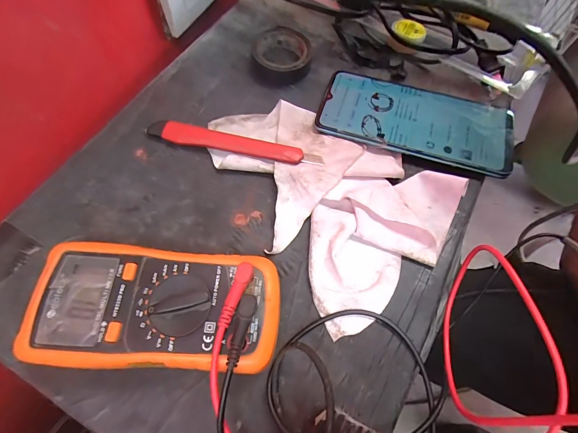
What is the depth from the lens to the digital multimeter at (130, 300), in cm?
19.3
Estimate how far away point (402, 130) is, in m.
0.267
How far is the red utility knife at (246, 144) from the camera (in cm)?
25.8
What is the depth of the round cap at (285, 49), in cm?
29.8
